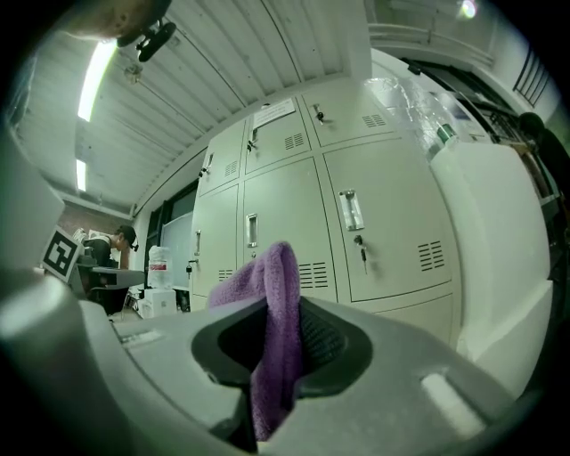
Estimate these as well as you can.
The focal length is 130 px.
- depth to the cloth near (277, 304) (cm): 8.3
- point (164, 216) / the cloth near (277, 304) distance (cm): 377.8
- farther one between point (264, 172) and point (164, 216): point (164, 216)
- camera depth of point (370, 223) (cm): 29.2
